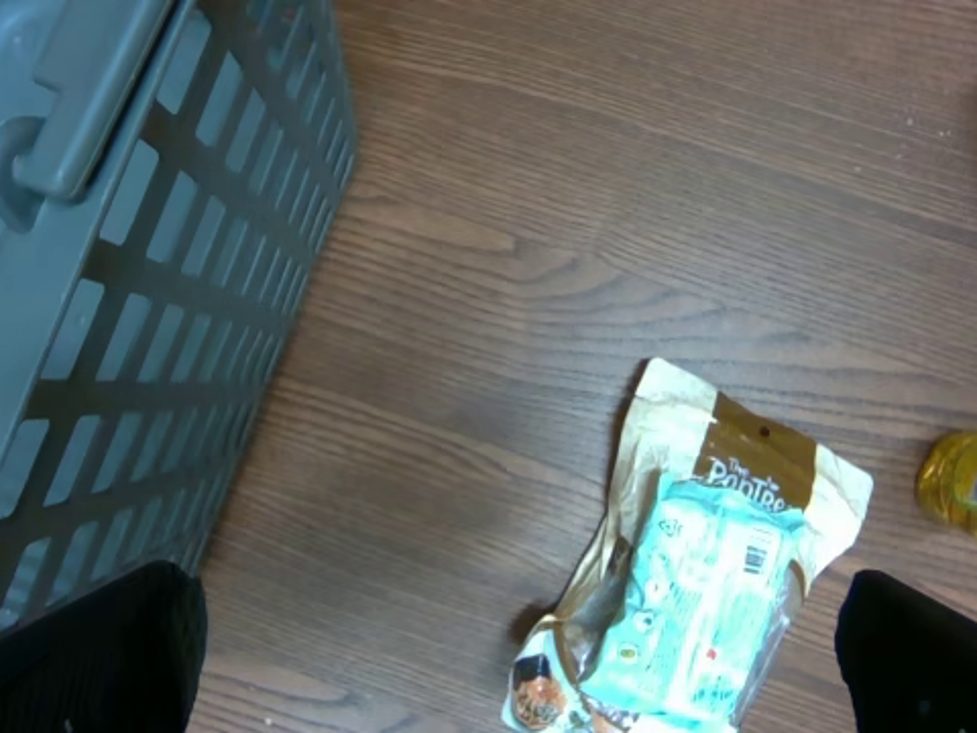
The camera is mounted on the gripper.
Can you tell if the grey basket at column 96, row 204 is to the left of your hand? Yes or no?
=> yes
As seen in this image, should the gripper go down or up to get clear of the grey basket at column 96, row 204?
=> down
